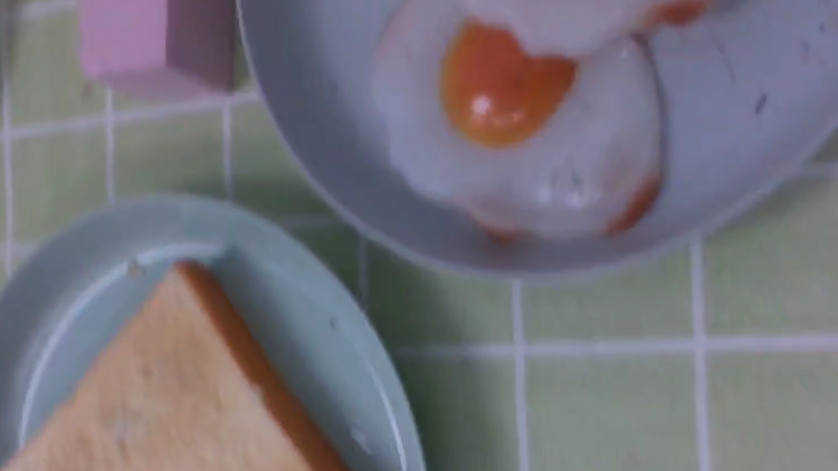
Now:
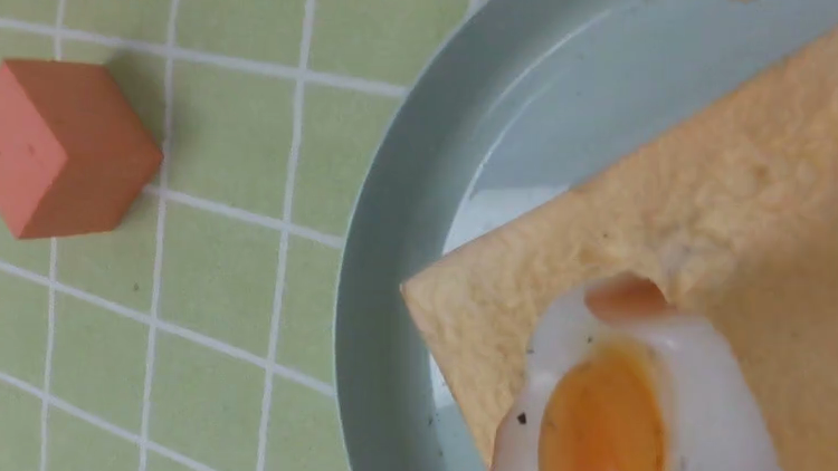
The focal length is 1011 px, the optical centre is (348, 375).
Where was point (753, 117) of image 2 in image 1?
[131, 339]
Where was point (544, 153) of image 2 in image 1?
[65, 385]
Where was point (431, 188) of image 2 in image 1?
[4, 423]
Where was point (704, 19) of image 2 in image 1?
[126, 289]
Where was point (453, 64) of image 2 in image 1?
out of view
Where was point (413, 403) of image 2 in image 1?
out of view
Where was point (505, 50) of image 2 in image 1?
[27, 327]
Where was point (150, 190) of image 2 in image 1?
out of view
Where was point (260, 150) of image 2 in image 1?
out of view
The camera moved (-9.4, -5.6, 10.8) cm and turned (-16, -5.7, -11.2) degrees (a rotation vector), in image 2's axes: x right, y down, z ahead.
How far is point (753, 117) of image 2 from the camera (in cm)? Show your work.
In image 1: (131, 339)
Lens distortion: small
Corrected for the turn = (131, 339) rotated by (16, 5.7, 11.2) degrees = (265, 16)
Parallax in x = 265 - 753 = -488 px
Pixels from centre = 265 - 348 = -83 px
Depth = (focal length · move right - pixels from centre · move ahead) / parallax = (1011 · (-9.4) - (-83) · 10.8) / (-488) = (-9503.4 - (-896.4)) / (-488) = -8607 / (-488) = 17.6 cm
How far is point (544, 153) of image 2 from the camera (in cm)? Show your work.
In image 1: (65, 385)
Lens distortion: small
Corrected for the turn = (65, 385) rotated by (16, 5.7, 11.2) degrees = (192, 53)
Parallax in x = 192 - 544 = -352 px
Pixels from centre = 192 - 348 = -156 px
Depth = (focal length · move right - pixels from centre · move ahead) / parallax = (1011 · (-9.4) - (-156) · 10.8) / (-352) = (-9503.4 - (-1684.8)) / (-352) = -7818.6 / (-352) = 22.2 cm
